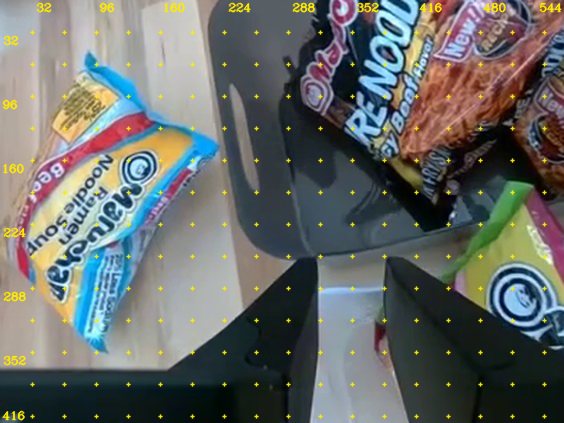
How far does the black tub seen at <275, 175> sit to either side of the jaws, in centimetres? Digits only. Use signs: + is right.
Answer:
-3.3
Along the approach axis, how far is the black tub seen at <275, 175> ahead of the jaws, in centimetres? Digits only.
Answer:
17.0
